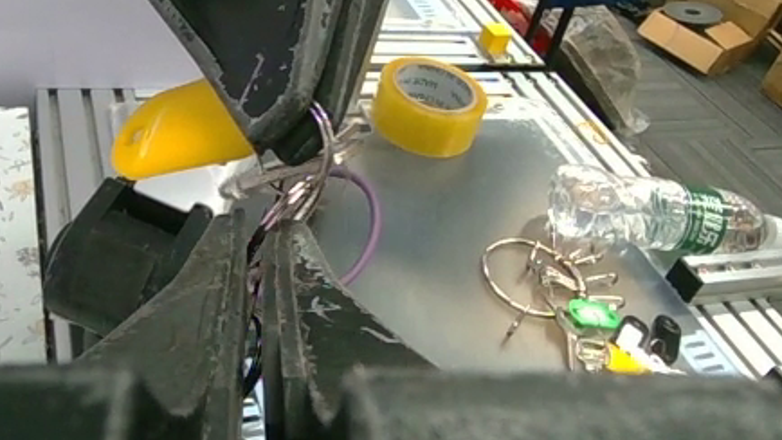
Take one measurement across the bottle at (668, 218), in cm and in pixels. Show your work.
Real size ≈ 5.8 cm
Edges: (665, 249), (673, 183)
Size in the image = sqrt((673 - 665)^2 + (249 - 183)^2) = 66 px
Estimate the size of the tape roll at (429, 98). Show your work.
Real size ≈ 9.9 cm
Edges: (379, 92), (478, 125)
Size in the image = sqrt((478 - 379)^2 + (125 - 92)^2) = 104 px
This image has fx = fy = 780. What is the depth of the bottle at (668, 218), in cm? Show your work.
Depth = focal length * real size / size in the image = 780 * 5.8 / 66 = 68.5 cm
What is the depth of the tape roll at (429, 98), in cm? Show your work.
Depth = focal length * real size / size in the image = 780 * 9.9 / 104 = 74.2 cm
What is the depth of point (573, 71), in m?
2.21
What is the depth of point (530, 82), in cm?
89.6
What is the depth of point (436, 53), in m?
0.91
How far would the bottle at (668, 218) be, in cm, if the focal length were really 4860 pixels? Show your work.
Depth = focal length * real size / size in the image = 4860 * 5.8 / 66 = 427.1 cm
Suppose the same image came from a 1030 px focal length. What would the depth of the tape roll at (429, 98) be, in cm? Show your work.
Depth = focal length * real size / size in the image = 1030 * 9.9 / 104 = 98.0 cm
